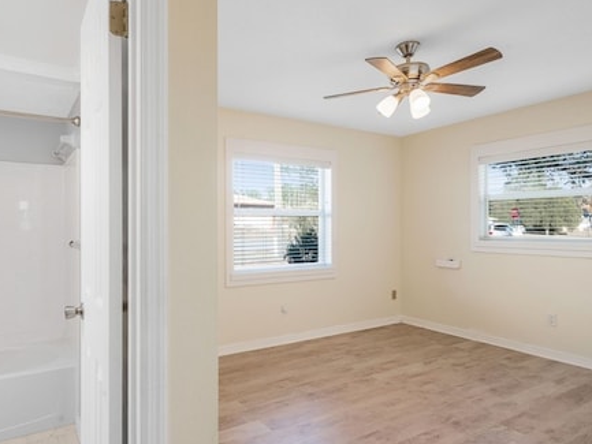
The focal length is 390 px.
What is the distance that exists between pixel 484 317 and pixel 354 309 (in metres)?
1.34

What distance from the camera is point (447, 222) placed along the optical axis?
4.79 metres

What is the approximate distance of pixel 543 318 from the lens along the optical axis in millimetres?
4025

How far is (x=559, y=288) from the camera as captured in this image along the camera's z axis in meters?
3.93

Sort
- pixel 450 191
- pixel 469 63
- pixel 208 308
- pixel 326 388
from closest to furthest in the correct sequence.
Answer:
pixel 208 308, pixel 469 63, pixel 326 388, pixel 450 191

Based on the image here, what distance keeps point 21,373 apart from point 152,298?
6.58ft

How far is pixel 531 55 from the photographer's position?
2.90 meters

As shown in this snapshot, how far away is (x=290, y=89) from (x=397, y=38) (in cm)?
106

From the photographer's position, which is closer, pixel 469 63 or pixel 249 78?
pixel 469 63

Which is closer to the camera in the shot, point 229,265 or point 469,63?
point 469,63

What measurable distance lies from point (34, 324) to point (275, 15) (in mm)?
2886

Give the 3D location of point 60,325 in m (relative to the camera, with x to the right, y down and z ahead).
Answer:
(-1.95, 0.86, 3.00)

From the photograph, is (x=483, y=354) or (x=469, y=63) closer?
(x=469, y=63)

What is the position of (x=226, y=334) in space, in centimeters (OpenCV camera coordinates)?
(-70, 110, 375)

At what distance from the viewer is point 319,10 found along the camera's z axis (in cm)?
214

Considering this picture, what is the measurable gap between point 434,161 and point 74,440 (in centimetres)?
450

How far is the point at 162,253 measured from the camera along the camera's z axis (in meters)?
0.90

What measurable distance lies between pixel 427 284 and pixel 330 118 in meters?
2.34

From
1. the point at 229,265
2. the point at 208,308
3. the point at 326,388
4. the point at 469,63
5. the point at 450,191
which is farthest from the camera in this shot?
the point at 450,191

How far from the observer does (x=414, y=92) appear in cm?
260

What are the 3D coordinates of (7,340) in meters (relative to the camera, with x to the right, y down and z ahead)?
(-2.27, 0.93, 2.78)

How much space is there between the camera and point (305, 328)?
14.3 feet

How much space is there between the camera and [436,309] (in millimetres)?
4879
